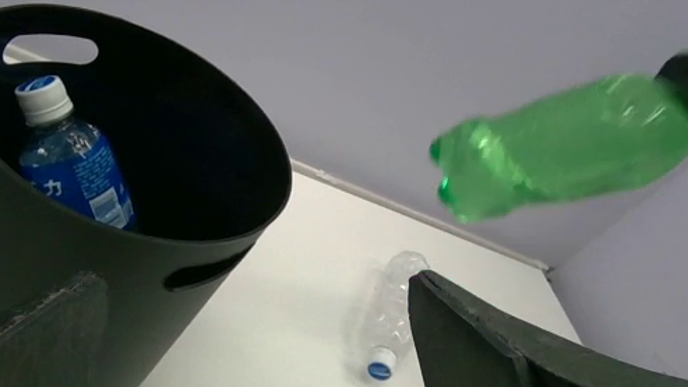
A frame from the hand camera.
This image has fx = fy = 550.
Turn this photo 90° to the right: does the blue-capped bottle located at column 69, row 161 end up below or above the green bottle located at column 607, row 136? Above
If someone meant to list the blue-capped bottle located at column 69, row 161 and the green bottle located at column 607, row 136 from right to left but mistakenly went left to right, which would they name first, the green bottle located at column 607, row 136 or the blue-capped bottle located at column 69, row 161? The blue-capped bottle
